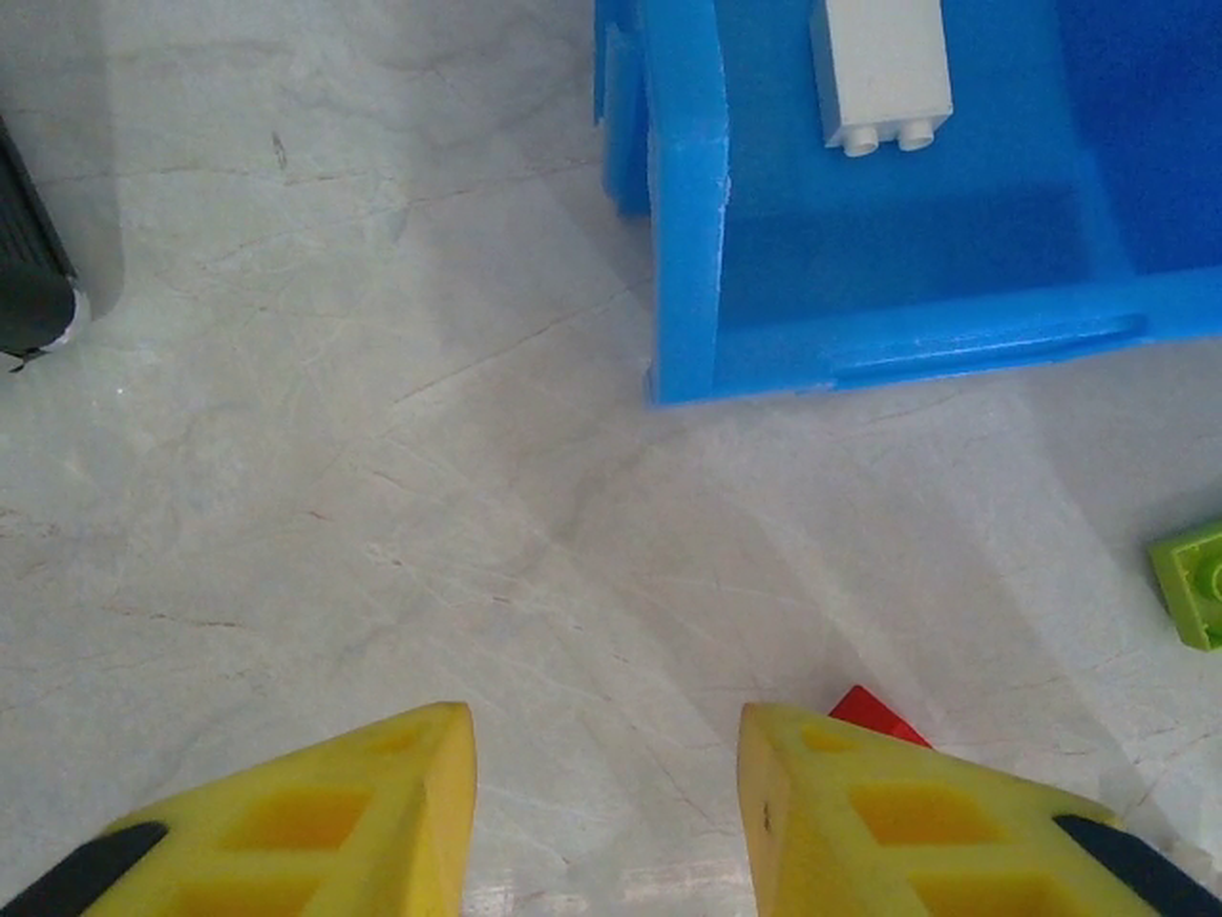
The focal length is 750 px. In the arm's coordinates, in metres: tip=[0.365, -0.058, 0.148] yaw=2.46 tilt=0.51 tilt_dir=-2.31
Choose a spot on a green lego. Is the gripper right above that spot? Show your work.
Green lego: pixel (1186, 558)
Spot straight below the gripper: (588, 604)
Error right in the picture ≈ 0.173 m
Error up in the picture ≈ 0.012 m
Picture right, in the arm's axes = (cos(yaw), sin(yaw)) = (cos(2.46), sin(2.46)) = (-0.777, 0.630)
Picture up, in the arm's axes = (-sin(yaw), cos(yaw)) = (-0.630, -0.777)
Move = error right * picture right + error up * picture up = 0.173 * (-0.777, 0.630) + 0.012 * (-0.630, -0.777) = (-0.142, 0.100) m
Goal = tip + move = (0.365, -0.058) + (-0.142, 0.100) = (0.223, 0.042) m
Length of the move = sqrt((-0.142)^2 + 0.100^2) = 0.174 m
Lined up (within 0.02 m)? 0.174 >= 0.02, so no
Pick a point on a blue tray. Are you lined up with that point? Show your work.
Blue tray: pixel (1051, 234)
Spot straight below the gripper: (588, 604)
Error right in the picture ≈ 0.137 m
Error up in the picture ≈ 0.107 m
Picture right, in the arm's axes = (cos(yaw), sin(yaw)) = (cos(2.46), sin(2.46)) = (-0.777, 0.630)
Picture up, in the arm's axes = (-sin(yaw), cos(yaw)) = (-0.630, -0.777)
Move = error right * picture right + error up * picture up = 0.137 * (-0.777, 0.630) + 0.107 * (-0.630, -0.777) = (-0.174, 0.003) m
Goal = tip + move = (0.365, -0.058) + (-0.174, 0.003) = (0.191, -0.055) m
Length of the move = sqrt((-0.174)^2 + 0.003^2) = 0.174 m
Lined up (within 0.02 m)? 0.174 >= 0.02, so no
